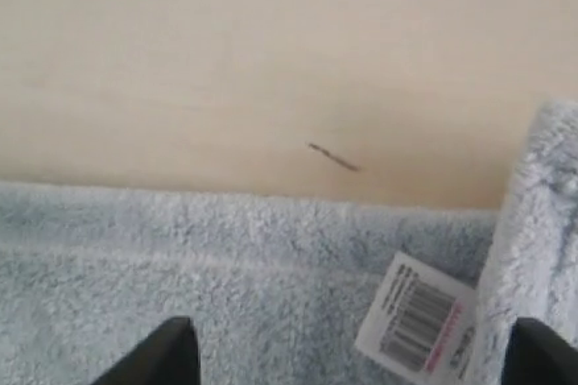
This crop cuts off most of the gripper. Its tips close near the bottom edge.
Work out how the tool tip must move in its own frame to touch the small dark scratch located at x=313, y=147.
1.2cm to the left, then 1.7cm up, then 8.5cm forward
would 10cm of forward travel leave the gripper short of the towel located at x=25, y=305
No
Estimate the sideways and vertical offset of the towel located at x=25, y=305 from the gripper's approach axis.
10.4cm to the left, then 3.5cm down
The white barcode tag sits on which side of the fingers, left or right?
Right
